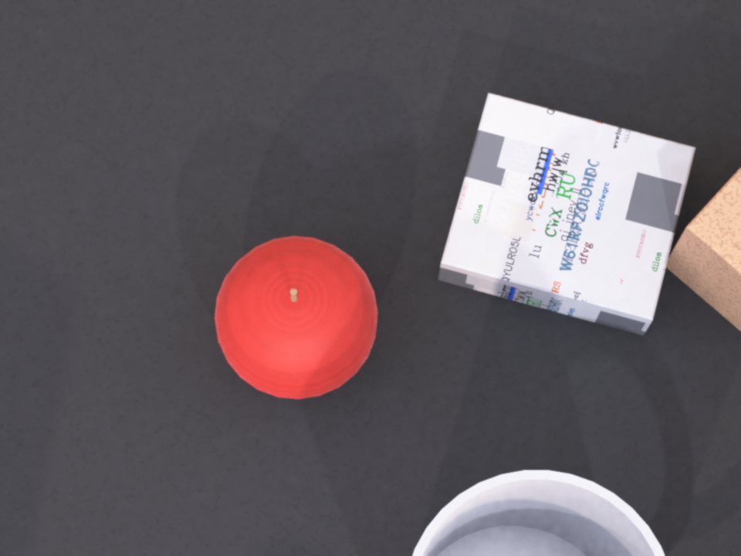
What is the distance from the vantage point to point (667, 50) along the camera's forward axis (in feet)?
2.65

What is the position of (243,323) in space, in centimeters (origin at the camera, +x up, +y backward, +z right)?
(-1.7, -72.3, -4.6)

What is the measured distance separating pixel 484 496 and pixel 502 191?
14.7 centimetres

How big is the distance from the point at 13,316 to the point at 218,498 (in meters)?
0.11

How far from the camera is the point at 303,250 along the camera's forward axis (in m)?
0.73

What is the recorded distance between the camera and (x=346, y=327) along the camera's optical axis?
724 millimetres

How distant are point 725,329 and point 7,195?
11.35 inches

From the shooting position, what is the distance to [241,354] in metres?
0.73

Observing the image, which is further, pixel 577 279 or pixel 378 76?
pixel 378 76

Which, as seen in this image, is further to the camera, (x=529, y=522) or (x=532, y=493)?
(x=529, y=522)

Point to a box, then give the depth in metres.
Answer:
(566, 214), 0.760 metres

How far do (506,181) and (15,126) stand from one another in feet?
0.65

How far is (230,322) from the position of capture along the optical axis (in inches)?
28.65

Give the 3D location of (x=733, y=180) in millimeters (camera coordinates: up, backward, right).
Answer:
(36, -734, 134)

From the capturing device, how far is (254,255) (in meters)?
0.73

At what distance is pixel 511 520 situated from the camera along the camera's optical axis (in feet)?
2.42

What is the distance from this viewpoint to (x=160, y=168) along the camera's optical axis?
2.596ft
